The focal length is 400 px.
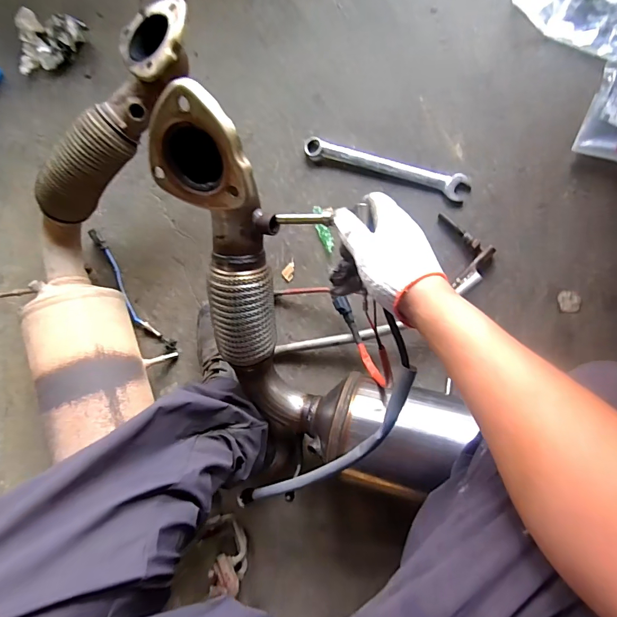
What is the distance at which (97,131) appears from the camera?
57.6cm

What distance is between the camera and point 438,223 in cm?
61.1

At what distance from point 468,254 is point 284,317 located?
1.048 ft

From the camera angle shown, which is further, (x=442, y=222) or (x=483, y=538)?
(x=442, y=222)

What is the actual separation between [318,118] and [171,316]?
0.43 m

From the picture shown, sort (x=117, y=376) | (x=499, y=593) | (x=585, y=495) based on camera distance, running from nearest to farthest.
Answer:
(x=585, y=495), (x=499, y=593), (x=117, y=376)

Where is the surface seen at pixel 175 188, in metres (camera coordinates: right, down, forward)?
(-0.127, -0.120, 0.406)

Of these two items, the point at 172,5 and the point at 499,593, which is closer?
the point at 499,593

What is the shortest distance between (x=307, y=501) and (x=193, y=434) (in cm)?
27.9

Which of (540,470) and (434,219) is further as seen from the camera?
(434,219)

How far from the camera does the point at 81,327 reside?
2.073ft

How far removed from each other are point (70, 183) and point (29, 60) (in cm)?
37.1

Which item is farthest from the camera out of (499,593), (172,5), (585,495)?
(172,5)

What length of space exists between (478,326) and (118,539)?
33.9 cm

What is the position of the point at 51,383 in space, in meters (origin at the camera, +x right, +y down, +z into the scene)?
(-0.369, 0.106, 0.639)

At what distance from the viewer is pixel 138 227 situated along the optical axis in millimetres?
752

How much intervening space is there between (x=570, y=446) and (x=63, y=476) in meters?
0.39

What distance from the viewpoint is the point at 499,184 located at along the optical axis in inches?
23.42

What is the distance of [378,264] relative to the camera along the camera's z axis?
368 mm

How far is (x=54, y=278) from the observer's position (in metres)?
0.69

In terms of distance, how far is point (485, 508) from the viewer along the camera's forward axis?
1.053ft

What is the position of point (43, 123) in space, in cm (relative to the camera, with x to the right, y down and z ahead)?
(-48.7, -35.0, 78.9)

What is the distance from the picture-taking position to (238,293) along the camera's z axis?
0.48 meters
